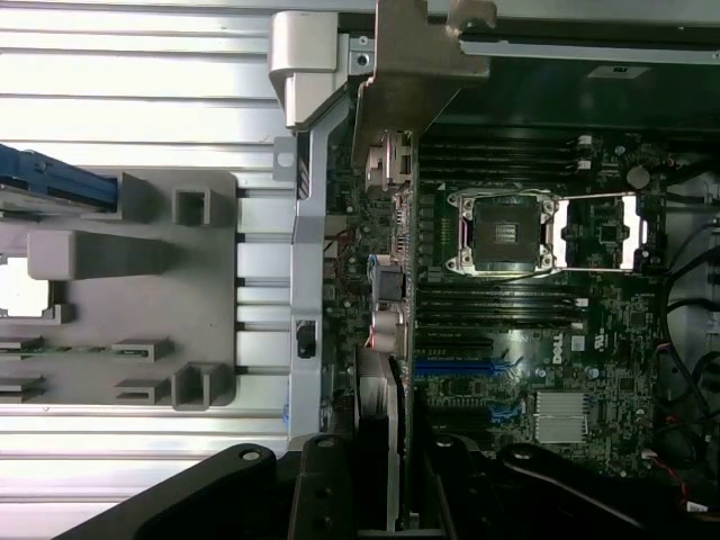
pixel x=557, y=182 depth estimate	0.377 metres
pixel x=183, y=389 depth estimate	0.361 metres
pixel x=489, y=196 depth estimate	0.377 metres
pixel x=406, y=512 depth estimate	0.116 metres
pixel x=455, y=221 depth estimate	0.378 metres
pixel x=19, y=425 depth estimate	0.397 metres
